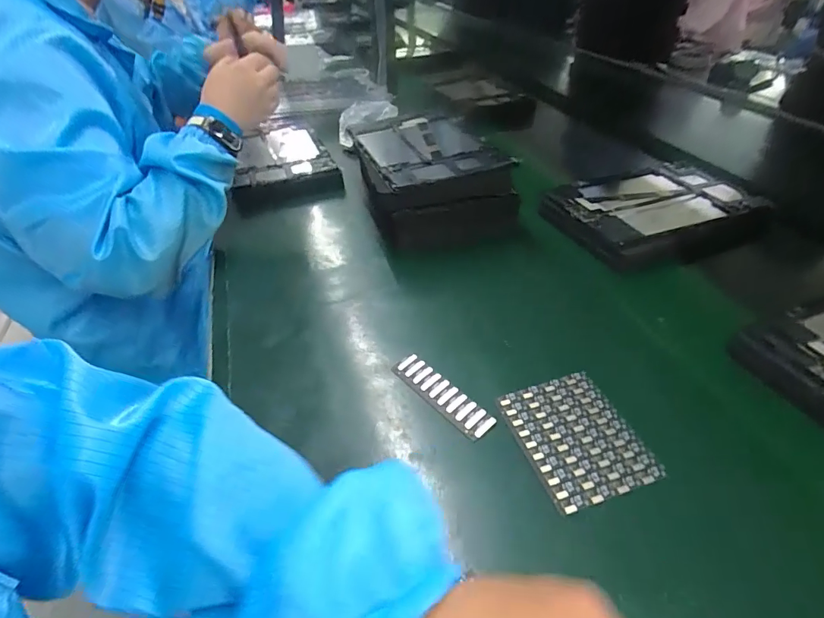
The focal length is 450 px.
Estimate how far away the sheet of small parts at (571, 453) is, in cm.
33.2
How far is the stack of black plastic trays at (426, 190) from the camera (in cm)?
57.8
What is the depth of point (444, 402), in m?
0.359
